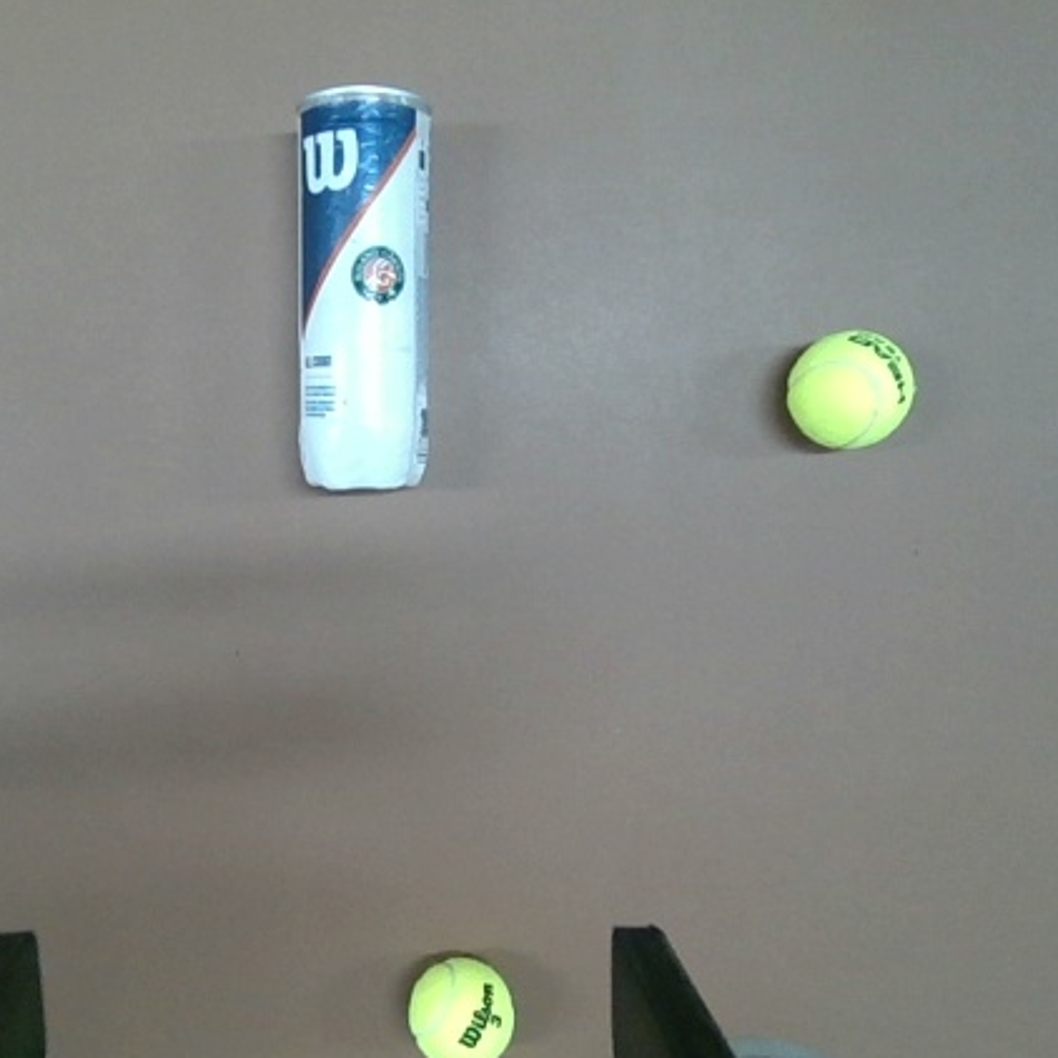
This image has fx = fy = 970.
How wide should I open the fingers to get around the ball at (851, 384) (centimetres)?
6.7 cm
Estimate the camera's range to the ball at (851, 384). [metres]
0.539 m
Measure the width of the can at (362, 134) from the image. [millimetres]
70 mm
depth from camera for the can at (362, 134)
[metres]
0.502 m
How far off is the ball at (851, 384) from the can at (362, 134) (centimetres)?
30.0 cm
